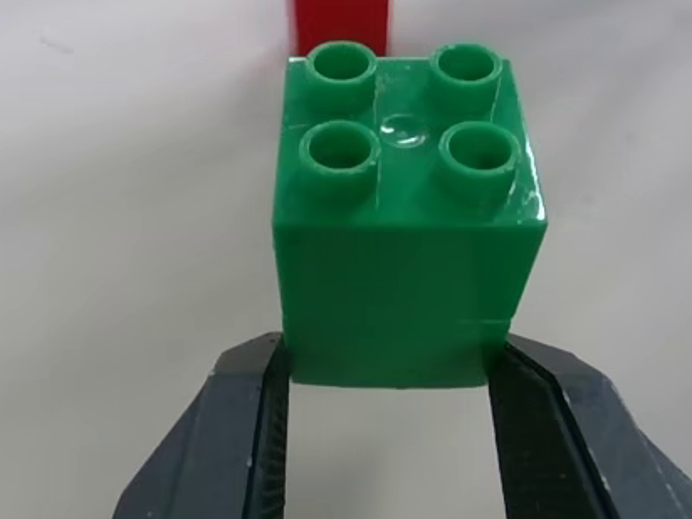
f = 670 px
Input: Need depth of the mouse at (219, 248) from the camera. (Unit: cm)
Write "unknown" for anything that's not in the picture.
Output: unknown
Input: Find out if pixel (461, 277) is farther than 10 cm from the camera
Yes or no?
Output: No
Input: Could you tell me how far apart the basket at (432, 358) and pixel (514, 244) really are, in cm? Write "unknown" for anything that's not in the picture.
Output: unknown
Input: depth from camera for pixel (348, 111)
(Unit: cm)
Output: 8.8
